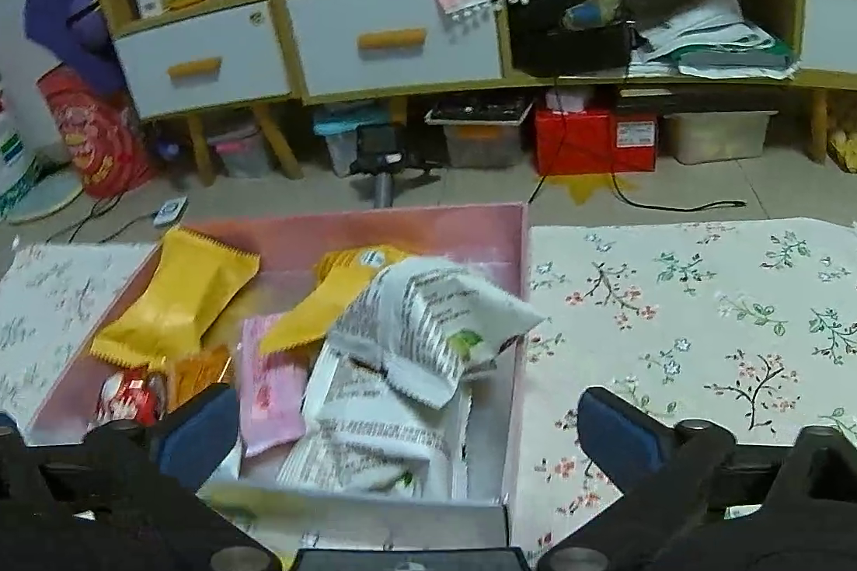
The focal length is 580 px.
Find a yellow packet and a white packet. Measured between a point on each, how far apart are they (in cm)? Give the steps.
Yellow packet: pixel (347, 271), depth ≈ 29.0 cm
White packet: pixel (430, 324), depth ≈ 21.7 cm
Offset across the image ≈ 4.3 cm
Depth offset = 29.0 - 21.7 = 7.3 cm
Distance = √(offset across the image² + depth offset²) = √(4.3² + 7.3²) = 8.5 cm
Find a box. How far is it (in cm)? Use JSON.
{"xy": [485, 236], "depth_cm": 35.6}
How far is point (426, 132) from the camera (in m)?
1.11
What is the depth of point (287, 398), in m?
0.27
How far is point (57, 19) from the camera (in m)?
1.03
